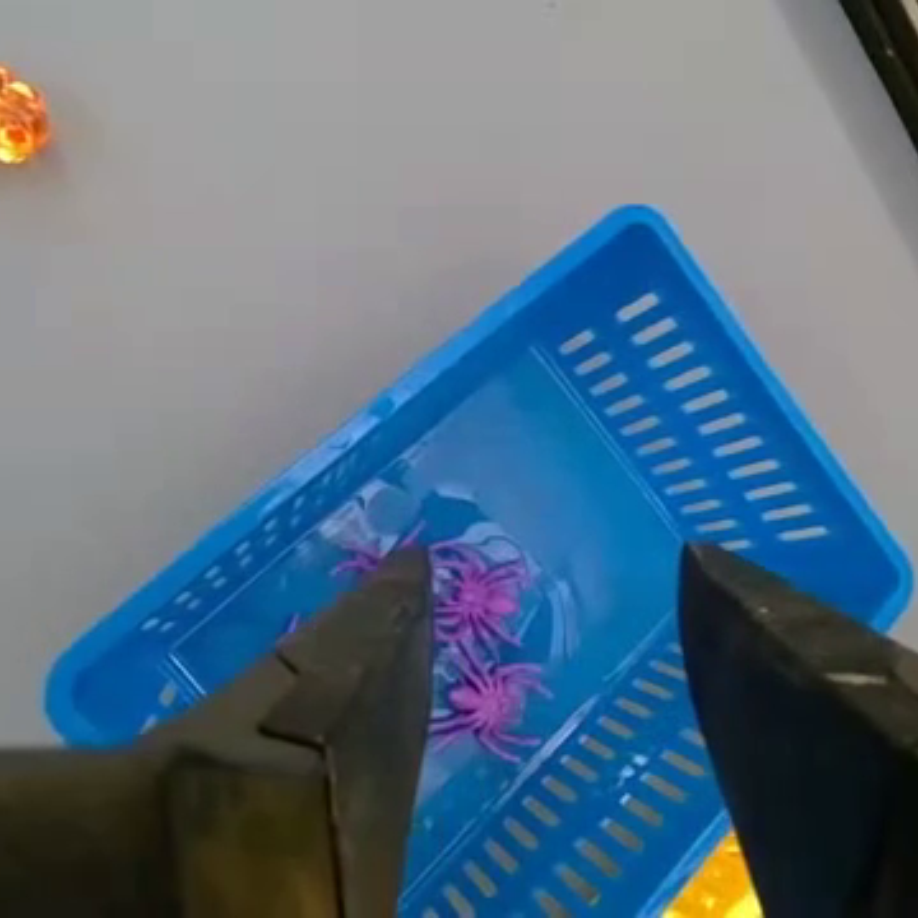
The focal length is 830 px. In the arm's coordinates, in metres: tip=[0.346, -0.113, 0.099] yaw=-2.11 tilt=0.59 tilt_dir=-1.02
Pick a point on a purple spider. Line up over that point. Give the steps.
Purple spider: pixel (483, 585)
Where the gripper would land: (392, 590)
Gap right in the picture: about 0.024 m
Gap up in the picture: about 0.001 m
Picture right, in the arm's axes = (cos(yaw), sin(yaw)) = (cos(-2.11), sin(-2.11)) = (-0.513, -0.858)
Picture up, in the arm's axes = (-sin(yaw), cos(yaw)) = (0.858, -0.513)
Move = gap right * picture right + gap up * picture up = 0.024 * (-0.513, -0.858) + 0.001 * (0.858, -0.513) = (-0.011, -0.021) m
Target = tip + move = (0.346, -0.113) + (-0.011, -0.021) = (0.335, -0.134) m
Length of the move = sqrt((-0.011)^2 + (-0.021)^2) = 0.024 m
Lined up before the move (within 0.02 m)? 0.024 >= 0.02, so no
